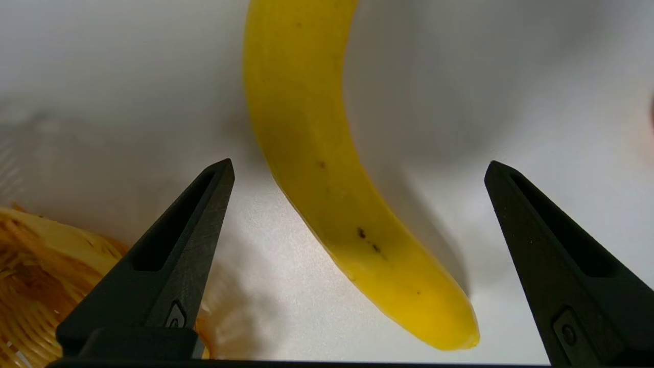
Give the depth of the spot at pixel [162, 24] relative to the camera.
[A] 7.7 centimetres [B] 13.3 centimetres
Answer:
B
Please report the distance between the lens and the spot at pixel [389, 89].
[A] 93.2 centimetres [B] 14.8 centimetres [C] 50.5 centimetres [D] 27.3 centimetres
Answer:
B
Quick one: the spot at pixel [277, 288] or the spot at pixel [120, 284], which is farther out from the camera?
[A] the spot at pixel [277, 288] [B] the spot at pixel [120, 284]
Answer:
A
